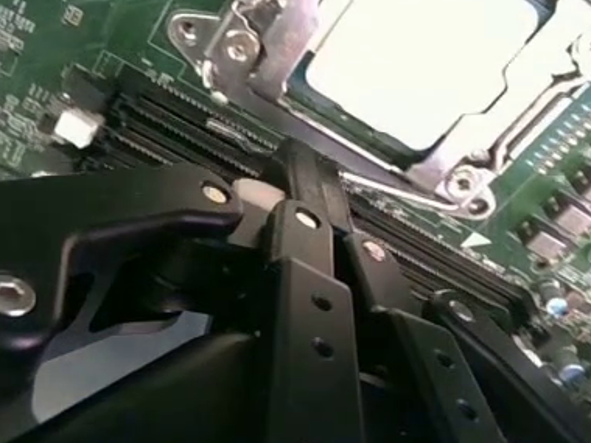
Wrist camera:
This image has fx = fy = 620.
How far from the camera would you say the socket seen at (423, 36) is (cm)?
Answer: 14.4 centimeters
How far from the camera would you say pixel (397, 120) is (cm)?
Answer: 15.7 centimeters
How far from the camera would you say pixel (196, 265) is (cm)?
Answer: 10.6 centimeters
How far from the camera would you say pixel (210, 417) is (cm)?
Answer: 7.3 centimeters
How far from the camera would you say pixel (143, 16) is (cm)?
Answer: 14.8 centimeters
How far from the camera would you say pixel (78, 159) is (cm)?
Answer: 15.4 centimeters
